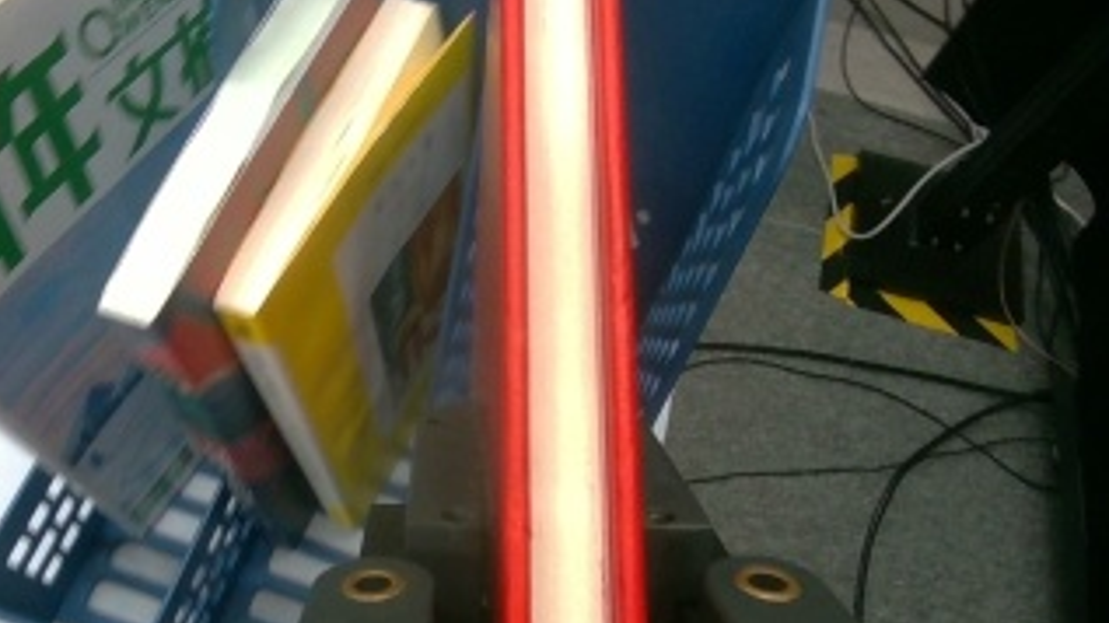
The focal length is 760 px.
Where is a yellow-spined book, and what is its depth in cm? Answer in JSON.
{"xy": [327, 302], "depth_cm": 26.5}
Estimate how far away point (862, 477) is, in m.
1.158
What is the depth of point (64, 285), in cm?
28.2
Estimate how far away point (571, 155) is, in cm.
7.9
